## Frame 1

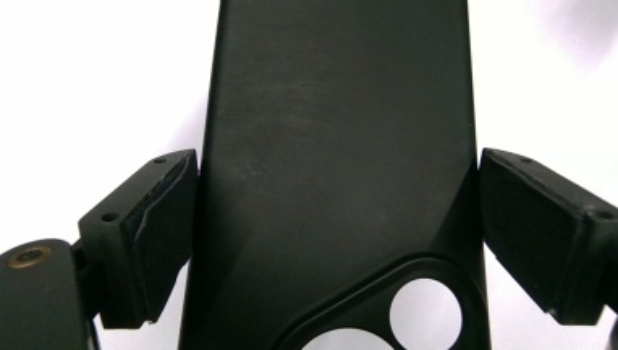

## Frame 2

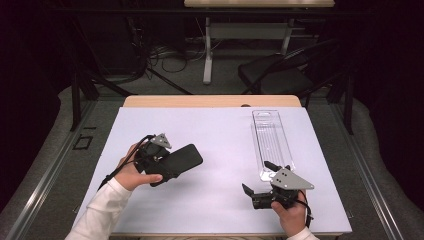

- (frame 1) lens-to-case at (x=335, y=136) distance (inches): 3.5
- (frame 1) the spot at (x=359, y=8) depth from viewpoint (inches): 3.8
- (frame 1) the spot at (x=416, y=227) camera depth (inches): 3.4
